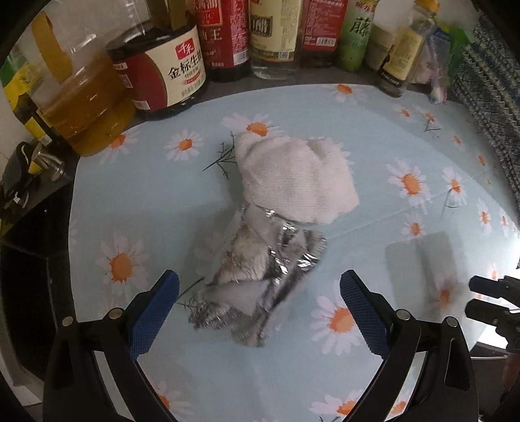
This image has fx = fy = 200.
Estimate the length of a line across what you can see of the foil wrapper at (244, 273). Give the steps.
Real size ≈ 4.3 cm
Opposite edges: (218, 261), (292, 296)
Apparent size = √((292 - 218)² + (296 - 261)²) = 82 px
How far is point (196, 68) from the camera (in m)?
0.166
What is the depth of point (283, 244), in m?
0.096
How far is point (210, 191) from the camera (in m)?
0.168
